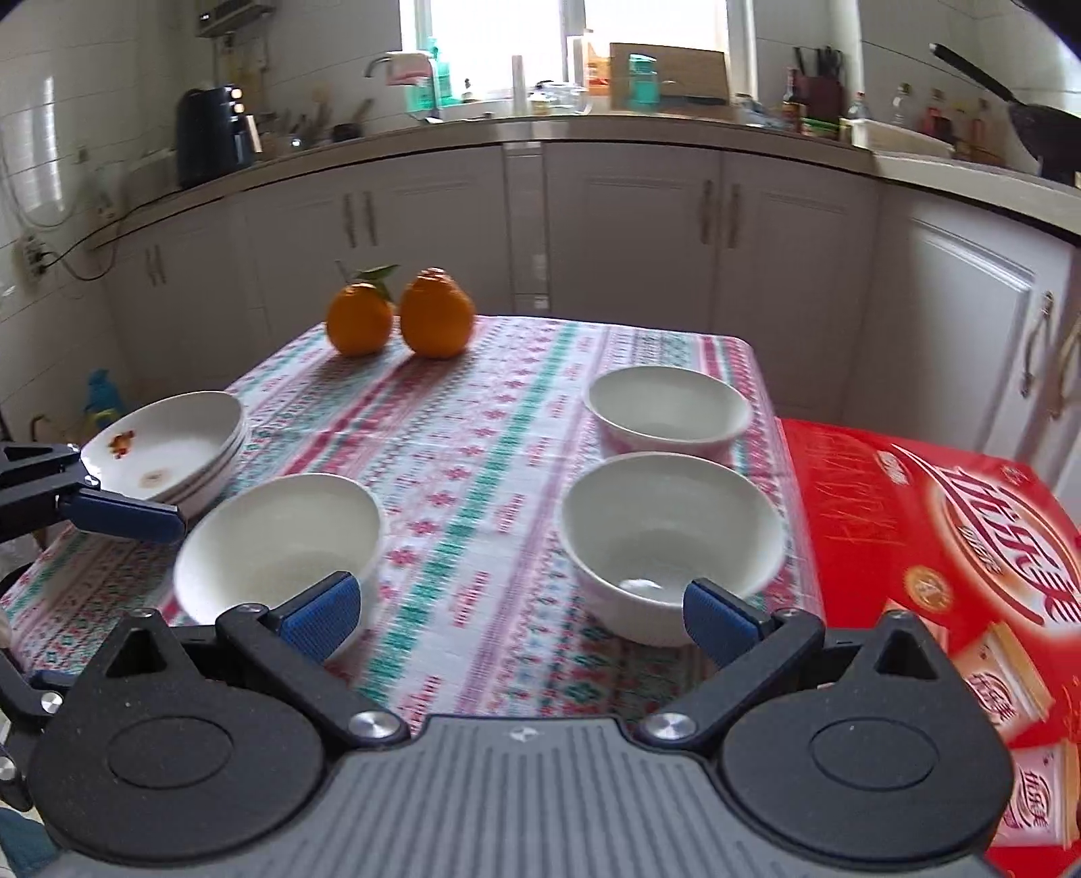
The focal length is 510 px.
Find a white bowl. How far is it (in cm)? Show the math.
Position in the image: (647, 406)
Opposite edges: (587, 408), (752, 412)
Size in pixels = sqrt((752 - 587)^2 + (412 - 408)^2) = 165 px
True size: about 11.1 cm
Depth = focal length * true size / size in pixels = 510 * 11.1 / 165 = 34.3 cm
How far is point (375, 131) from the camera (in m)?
1.359
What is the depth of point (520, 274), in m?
1.110
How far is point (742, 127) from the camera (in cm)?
77.6
